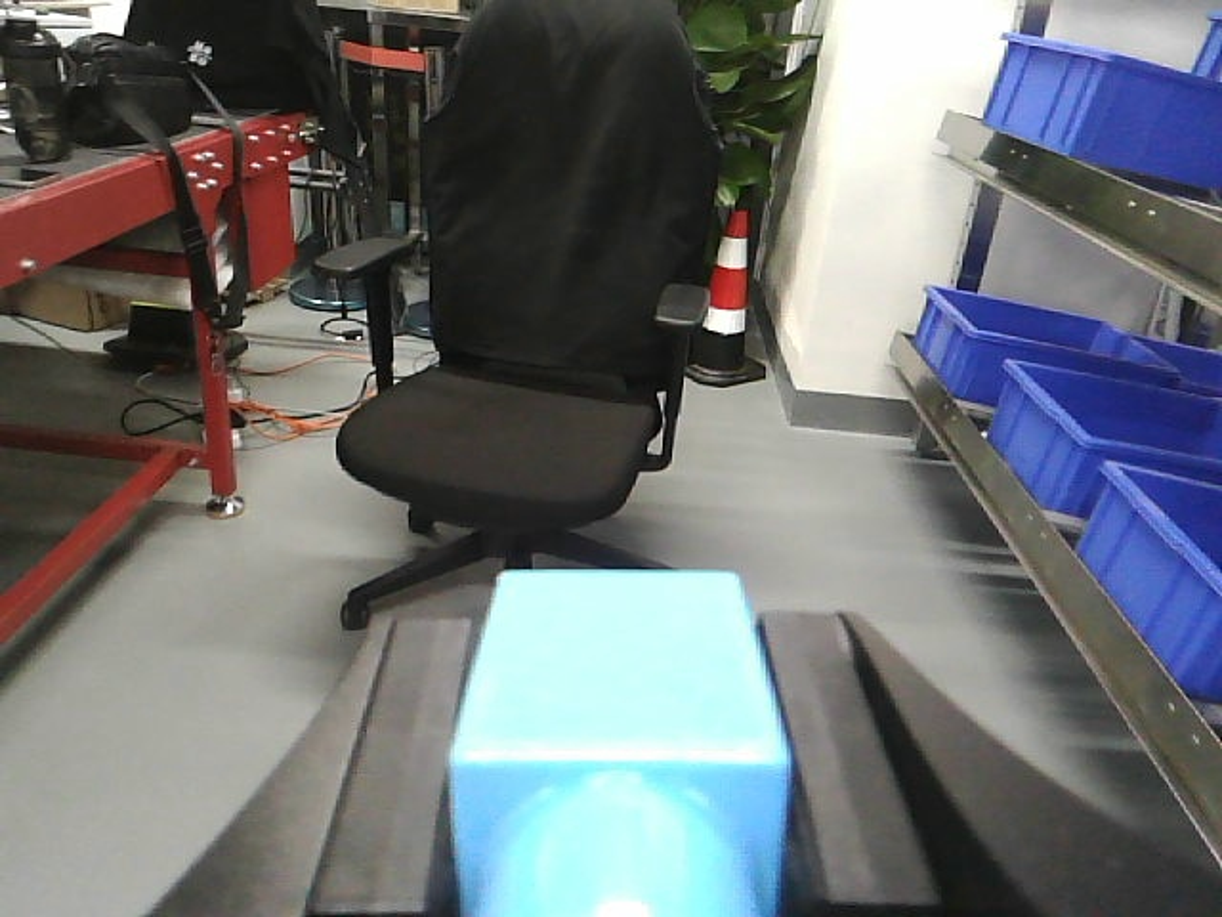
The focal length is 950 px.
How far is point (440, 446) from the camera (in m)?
1.516
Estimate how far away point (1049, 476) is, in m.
1.556
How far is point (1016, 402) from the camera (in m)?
1.681
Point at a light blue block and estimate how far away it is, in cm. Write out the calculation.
Position in the image: (621, 749)
Opposite edges: (455, 744), (785, 744)
Span in pixels = 785 - 455 = 330 px
Actual span ~ 2.9 cm
Depth = focal length * actual span / span in pixels = 950 * 2.9 / 330 = 8.3 cm
